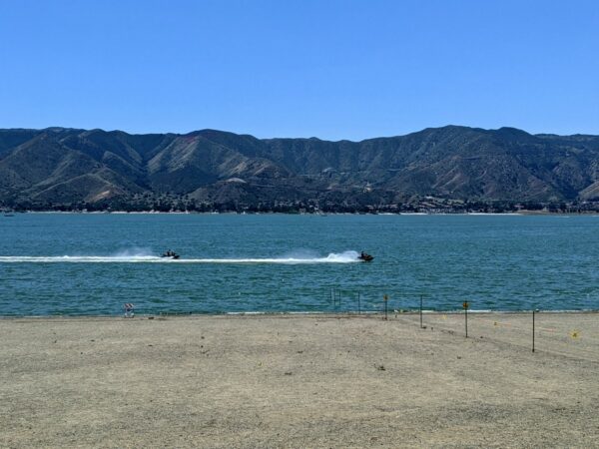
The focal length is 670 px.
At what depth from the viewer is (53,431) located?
19656 millimetres

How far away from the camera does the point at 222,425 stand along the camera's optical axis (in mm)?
20359

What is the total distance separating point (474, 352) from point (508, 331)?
22.8 ft

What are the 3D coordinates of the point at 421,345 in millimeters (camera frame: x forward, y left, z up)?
(32906, -6030, -5980)

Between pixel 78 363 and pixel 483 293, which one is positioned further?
pixel 483 293

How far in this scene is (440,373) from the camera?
88.6 ft

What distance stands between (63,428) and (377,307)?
115 ft

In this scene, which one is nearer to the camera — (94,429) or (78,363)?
(94,429)

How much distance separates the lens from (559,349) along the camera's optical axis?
3228cm

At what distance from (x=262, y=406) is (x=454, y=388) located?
7382 millimetres

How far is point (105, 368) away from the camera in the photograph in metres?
27.8

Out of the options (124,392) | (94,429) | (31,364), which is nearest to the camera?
(94,429)

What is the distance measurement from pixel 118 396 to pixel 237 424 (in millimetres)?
5408

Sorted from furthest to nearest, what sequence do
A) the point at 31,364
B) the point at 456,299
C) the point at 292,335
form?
the point at 456,299, the point at 292,335, the point at 31,364

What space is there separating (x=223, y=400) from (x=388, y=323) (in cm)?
1887

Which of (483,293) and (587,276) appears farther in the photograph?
(587,276)

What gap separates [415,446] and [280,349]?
1392 cm

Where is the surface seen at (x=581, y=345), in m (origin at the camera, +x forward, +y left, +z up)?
(33.31, -14.08, -6.05)

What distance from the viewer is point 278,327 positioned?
38594mm

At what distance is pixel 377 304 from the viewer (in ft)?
178

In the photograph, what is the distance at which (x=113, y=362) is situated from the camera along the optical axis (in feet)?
95.0

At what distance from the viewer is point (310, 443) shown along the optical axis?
1878 cm

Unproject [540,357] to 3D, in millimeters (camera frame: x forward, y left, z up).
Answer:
(30156, -10894, -6022)
